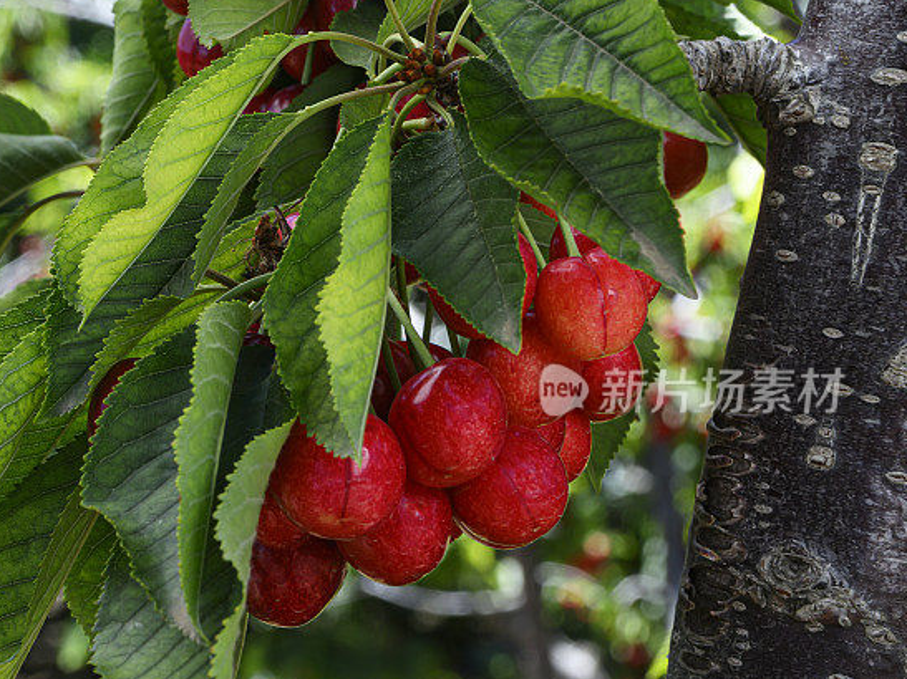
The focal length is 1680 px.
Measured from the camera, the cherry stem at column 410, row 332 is 32.3 cm away.
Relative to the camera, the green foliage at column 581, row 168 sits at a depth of 29.2 cm.
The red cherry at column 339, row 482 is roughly 2.3 cm across.
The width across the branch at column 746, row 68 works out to 1.1 cm.
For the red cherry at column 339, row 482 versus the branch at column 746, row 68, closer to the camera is the red cherry.
